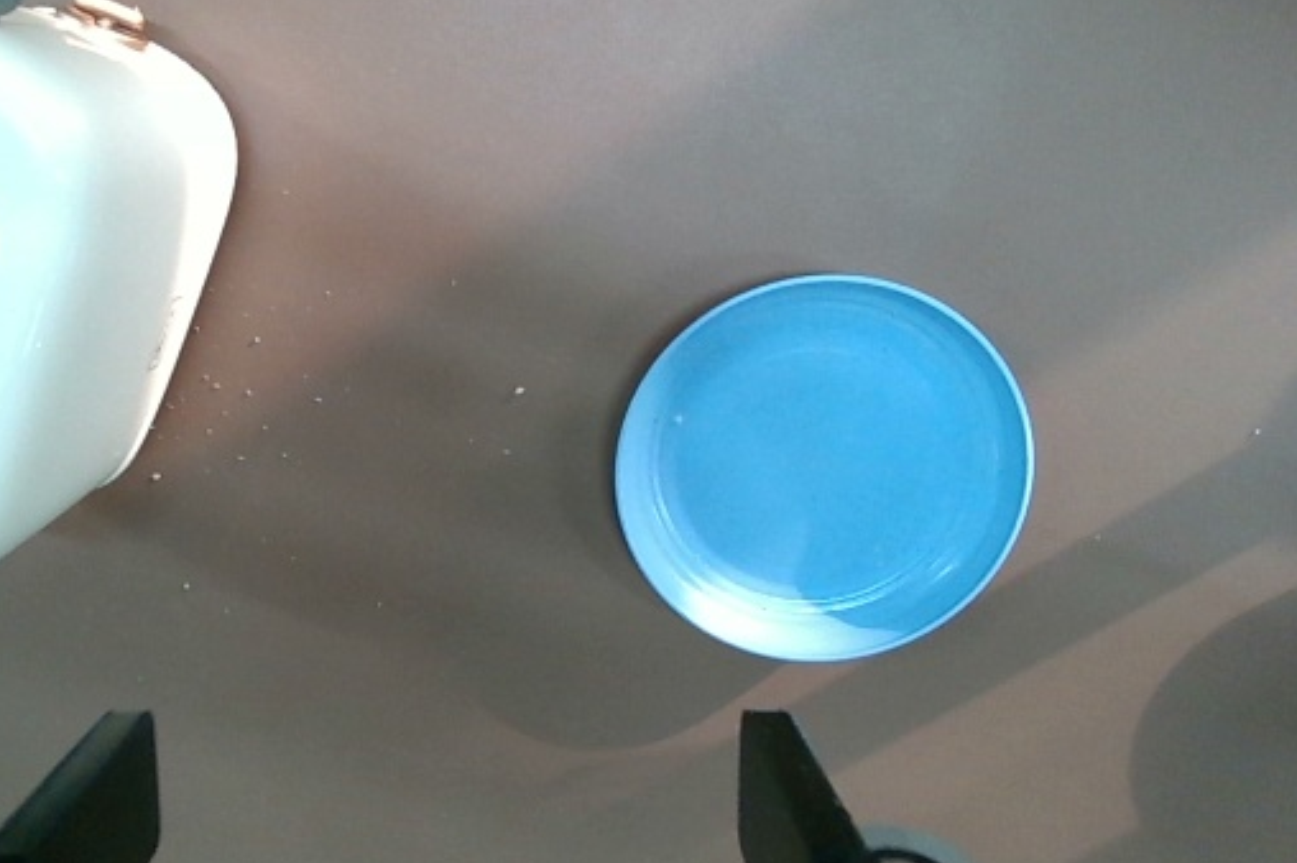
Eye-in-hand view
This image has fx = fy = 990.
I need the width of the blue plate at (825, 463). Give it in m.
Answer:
The blue plate at (825, 463) is roughly 0.200 m across.
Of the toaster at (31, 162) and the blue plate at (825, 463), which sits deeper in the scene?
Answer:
Seen from the camera, of the toaster at (31, 162) and the blue plate at (825, 463) the further one is the blue plate.
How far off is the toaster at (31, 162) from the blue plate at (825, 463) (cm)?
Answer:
Going straight from the blue plate at (825, 463) to the toaster at (31, 162) covers 37.9 cm.
